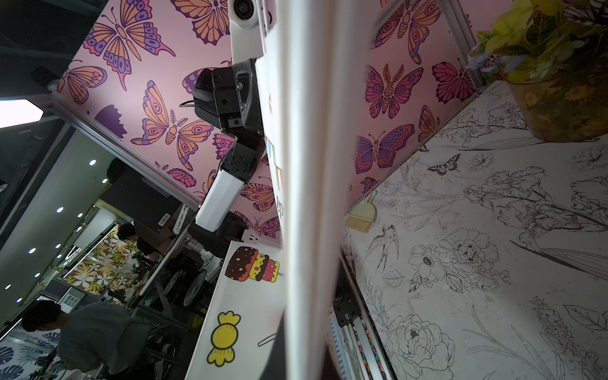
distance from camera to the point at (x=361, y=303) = 0.571 metres
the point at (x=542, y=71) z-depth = 0.395 metres
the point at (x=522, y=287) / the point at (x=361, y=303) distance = 0.325 metres
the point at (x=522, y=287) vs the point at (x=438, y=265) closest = The point at (x=522, y=287)
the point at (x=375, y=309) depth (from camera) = 0.536 metres
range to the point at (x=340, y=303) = 0.609 metres
